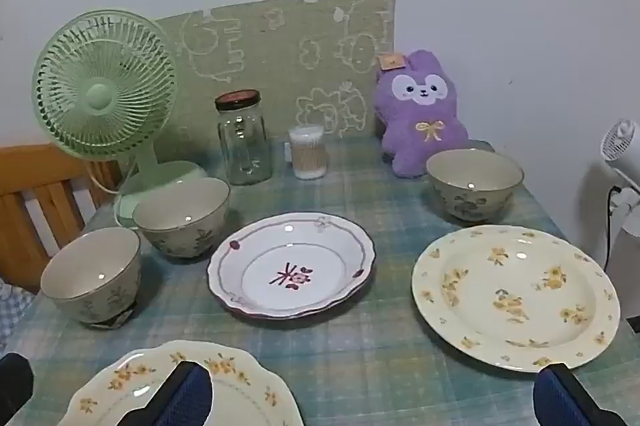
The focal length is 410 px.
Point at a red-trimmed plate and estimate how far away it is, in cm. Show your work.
Location: (291, 265)
Endpoints: (209, 284), (373, 246)
Apparent span = sqrt((373 - 209)**2 + (284 - 246)**2) = 168 px
Real span ~ 17.4 cm
Distance from the camera = focal length * real span / apparent span = 410 * 17.4 / 168 = 42.5 cm
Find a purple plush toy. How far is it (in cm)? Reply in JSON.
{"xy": [413, 99], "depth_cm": 60.5}
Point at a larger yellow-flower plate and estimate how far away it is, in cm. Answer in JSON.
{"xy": [517, 299], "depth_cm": 39.9}
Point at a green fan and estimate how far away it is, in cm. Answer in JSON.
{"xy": [104, 81], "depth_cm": 40.4}
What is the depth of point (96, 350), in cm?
35.4
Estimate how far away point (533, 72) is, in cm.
69.3
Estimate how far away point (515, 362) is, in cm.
30.1
